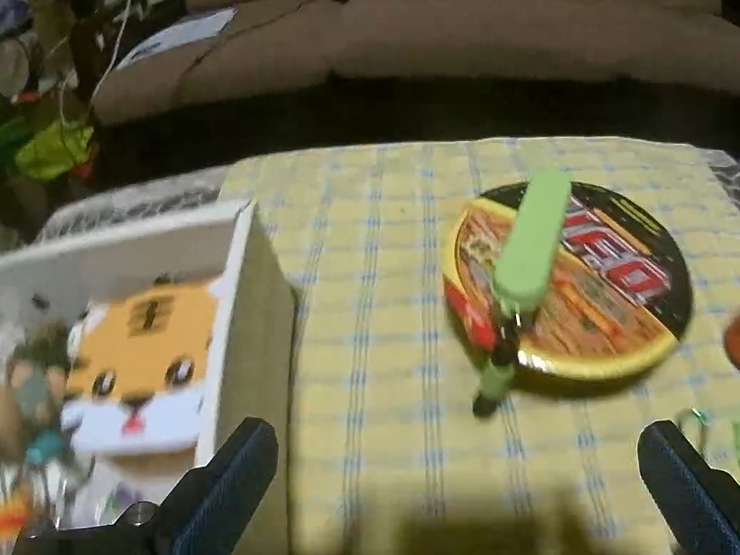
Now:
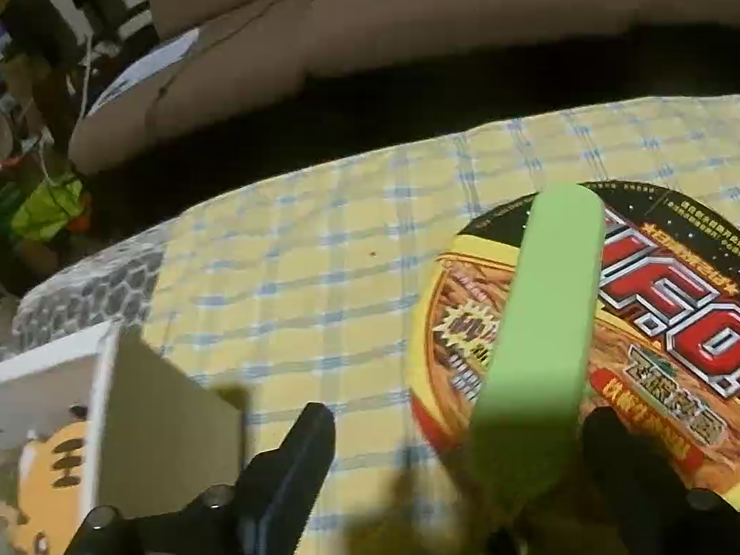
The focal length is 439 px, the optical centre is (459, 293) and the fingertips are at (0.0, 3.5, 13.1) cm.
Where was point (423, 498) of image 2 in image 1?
[432, 364]
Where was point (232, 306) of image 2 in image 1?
[287, 232]
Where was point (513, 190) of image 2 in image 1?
[510, 180]
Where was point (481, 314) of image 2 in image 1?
[489, 242]
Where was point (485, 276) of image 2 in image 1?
[493, 222]
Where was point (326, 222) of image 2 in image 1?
[368, 185]
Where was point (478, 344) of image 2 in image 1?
[487, 257]
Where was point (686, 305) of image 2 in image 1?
[615, 255]
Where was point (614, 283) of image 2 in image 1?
[571, 238]
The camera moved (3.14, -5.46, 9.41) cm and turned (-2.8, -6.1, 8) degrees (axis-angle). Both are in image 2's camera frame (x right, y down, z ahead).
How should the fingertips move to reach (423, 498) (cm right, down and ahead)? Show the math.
Same point in image 1: (432, 364)
Lens distortion: too large to triangulate
Depth by eye ≈ 16.4 cm
Right of the camera ≈ -1.5 cm
Down from the camera ≈ 8.3 cm
Offset = (right, down, depth) - fingertips = (-1.5, 8.3, 16.4) - (0.0, 3.5, 13.1) = (-1.5, 4.8, 3.3) cm
Between the fingers? no
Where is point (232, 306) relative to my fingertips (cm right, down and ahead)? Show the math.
Same point in image 1: (287, 232)
Lens distortion: too large to triangulate
Depth by eye ≈ 24.2 cm
Right of the camera ≈ -13.8 cm
Down from the camera ≈ 0.8 cm
Offset = (right, down, depth) - fingertips = (-13.8, 0.8, 24.2) - (0.0, 3.5, 13.1) = (-13.8, -2.7, 11.1) cm
Between the fingers? no
